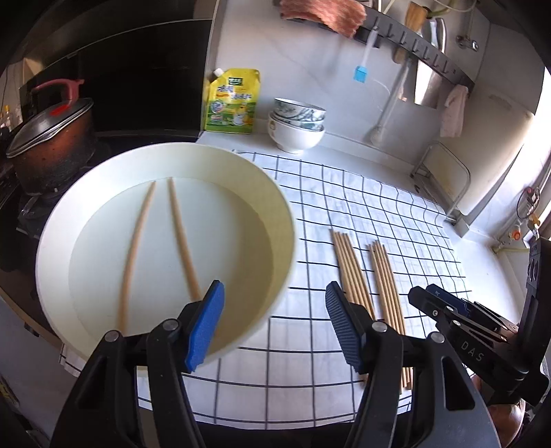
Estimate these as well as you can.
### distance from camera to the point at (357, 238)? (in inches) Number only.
13.1

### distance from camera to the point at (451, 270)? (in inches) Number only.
13.1

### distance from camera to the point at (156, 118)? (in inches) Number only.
16.3

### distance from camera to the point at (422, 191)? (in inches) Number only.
21.2

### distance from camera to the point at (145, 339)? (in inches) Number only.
2.7

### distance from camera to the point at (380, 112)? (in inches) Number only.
18.7

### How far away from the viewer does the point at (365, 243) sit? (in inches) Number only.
12.9

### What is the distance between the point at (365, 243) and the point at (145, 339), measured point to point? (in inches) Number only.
13.1

